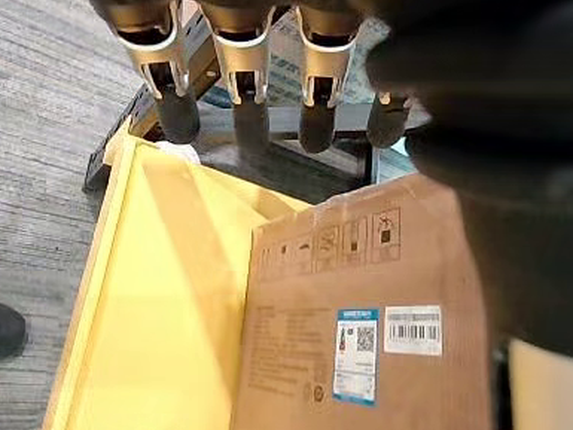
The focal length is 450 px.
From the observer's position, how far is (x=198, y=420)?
0.369 metres

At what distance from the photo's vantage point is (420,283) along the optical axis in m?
0.275

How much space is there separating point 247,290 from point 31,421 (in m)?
0.293

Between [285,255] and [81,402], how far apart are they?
0.191 metres

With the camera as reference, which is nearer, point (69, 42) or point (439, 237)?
point (439, 237)

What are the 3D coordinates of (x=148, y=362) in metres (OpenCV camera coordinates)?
(-0.109, 0.116, 0.355)

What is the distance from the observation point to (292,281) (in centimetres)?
38.4

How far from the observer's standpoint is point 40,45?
1.878 ft

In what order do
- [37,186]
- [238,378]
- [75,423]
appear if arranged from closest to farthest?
[75,423], [238,378], [37,186]

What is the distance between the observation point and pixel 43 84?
565 millimetres

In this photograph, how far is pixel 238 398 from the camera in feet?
1.292

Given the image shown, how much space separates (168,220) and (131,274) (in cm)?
5.5

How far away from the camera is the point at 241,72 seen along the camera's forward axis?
149 millimetres

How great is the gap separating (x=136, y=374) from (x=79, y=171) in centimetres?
31.7

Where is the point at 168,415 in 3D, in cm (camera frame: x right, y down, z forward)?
(-9.3, 15.9, 35.6)

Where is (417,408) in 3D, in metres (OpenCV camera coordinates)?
(0.075, 0.111, 0.254)

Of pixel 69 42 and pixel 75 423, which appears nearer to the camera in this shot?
pixel 75 423

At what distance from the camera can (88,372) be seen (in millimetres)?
332

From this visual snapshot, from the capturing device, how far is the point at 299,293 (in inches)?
14.66

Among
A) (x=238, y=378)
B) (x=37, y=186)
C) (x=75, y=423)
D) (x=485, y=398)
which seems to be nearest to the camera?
(x=485, y=398)

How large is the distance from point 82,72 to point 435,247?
52.3 centimetres

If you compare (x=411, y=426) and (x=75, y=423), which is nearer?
(x=411, y=426)
